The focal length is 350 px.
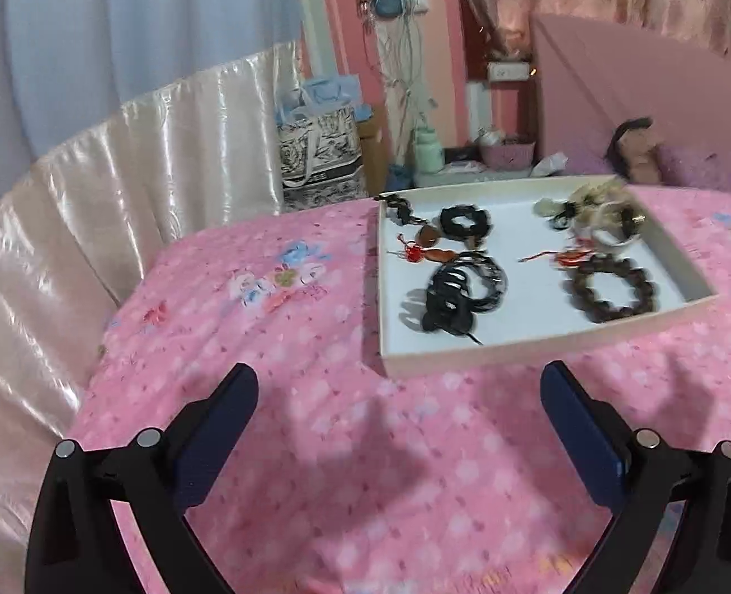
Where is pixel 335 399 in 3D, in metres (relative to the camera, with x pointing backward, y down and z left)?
(-0.271, 0.083, 0.025)

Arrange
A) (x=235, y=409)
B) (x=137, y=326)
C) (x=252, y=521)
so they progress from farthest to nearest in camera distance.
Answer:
(x=137, y=326)
(x=252, y=521)
(x=235, y=409)

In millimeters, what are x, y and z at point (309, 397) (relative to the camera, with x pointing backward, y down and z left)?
(-275, 83, 47)

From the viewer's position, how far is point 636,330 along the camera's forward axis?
0.231 m

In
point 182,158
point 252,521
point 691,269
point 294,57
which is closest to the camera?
point 252,521

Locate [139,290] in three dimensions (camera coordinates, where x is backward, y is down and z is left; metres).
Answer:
(-0.417, -0.003, 0.324)

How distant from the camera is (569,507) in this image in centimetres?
16.9

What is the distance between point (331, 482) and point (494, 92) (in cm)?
126.2

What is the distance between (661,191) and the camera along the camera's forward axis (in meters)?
0.371

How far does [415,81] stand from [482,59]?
25.2 centimetres

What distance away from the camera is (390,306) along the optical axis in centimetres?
32.9

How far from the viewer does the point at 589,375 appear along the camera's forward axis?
0.233m

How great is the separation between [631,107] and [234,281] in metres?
1.359

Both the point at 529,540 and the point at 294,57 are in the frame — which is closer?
the point at 529,540

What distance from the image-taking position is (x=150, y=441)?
0.219 feet

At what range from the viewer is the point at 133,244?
0.433 m

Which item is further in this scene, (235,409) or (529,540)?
(529,540)

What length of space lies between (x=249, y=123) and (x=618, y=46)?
1235mm

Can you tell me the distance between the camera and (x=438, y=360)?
254mm

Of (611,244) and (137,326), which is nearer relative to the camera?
(611,244)

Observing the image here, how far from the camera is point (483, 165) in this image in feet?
3.712

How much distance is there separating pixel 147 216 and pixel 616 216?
0.653 metres

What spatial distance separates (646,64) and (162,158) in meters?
1.513
